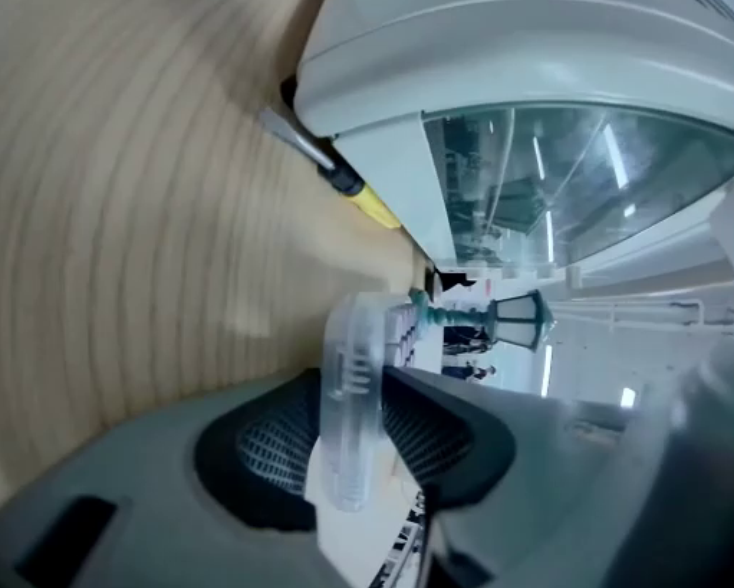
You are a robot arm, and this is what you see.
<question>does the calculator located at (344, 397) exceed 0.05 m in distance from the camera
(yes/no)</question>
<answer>yes</answer>
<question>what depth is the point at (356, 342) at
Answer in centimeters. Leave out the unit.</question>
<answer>9.3</answer>
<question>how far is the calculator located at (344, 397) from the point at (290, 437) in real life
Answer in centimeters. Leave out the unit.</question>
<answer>2.8</answer>
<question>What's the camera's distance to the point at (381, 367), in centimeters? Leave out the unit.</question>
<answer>9.3</answer>
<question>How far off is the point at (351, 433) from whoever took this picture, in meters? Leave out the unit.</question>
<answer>0.092</answer>
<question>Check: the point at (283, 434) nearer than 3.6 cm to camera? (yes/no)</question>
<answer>no</answer>
